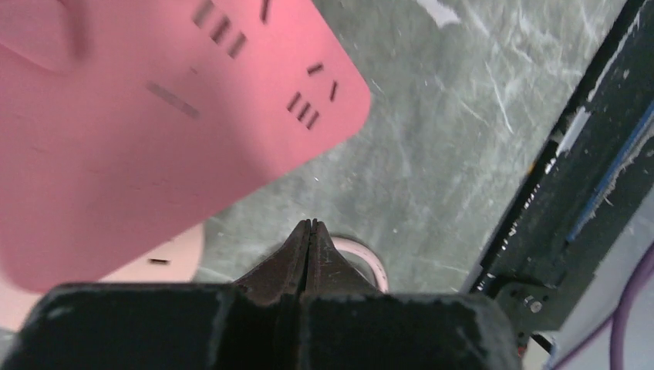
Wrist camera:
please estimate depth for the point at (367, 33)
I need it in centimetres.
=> 16.3 cm
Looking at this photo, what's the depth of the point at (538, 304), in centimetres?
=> 28.3 cm
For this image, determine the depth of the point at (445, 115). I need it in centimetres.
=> 19.4 cm
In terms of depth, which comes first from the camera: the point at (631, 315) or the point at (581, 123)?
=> The point at (581, 123)
